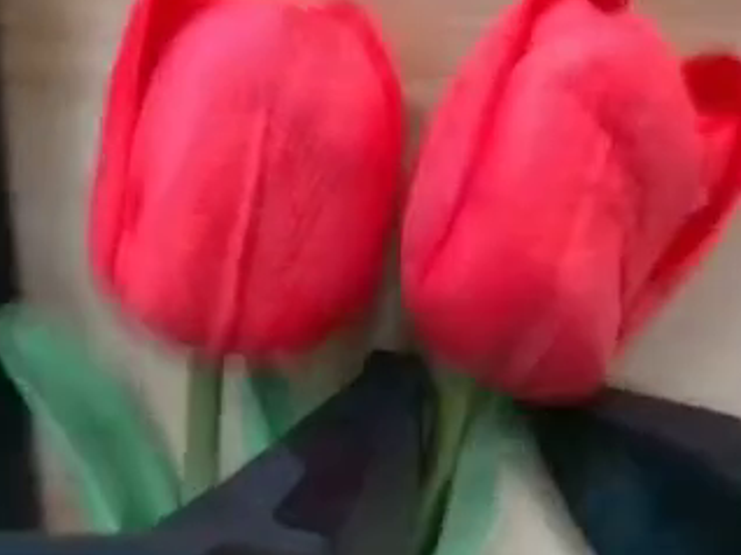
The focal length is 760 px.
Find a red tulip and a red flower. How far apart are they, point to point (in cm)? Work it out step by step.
Red tulip: at (590, 145), depth ≈ 7.5 cm
Red flower: at (248, 164), depth ≈ 8.1 cm
Gap in the image plane ≈ 3.6 cm
Depth gap = 8.1 − 7.5 = 0.6 cm
Total distance = √(gap in the image plane² + depth gap²) = √(3.6² + 0.6²) = 3.6 cm
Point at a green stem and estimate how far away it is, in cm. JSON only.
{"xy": [201, 413], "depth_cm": 11.2}
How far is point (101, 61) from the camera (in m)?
0.10
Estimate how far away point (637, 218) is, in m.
0.08
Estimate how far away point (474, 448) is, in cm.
10.2
